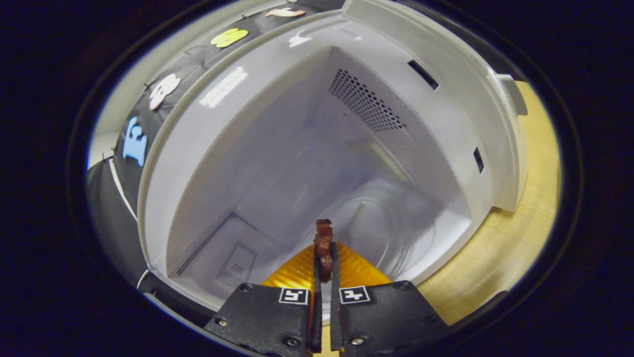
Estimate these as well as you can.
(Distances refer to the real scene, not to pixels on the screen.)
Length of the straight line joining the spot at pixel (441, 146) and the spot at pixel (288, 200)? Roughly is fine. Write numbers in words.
twenty-nine centimetres

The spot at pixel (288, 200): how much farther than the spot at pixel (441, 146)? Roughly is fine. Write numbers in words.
twenty-five centimetres

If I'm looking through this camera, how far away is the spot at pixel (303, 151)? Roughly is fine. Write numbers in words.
thirty centimetres

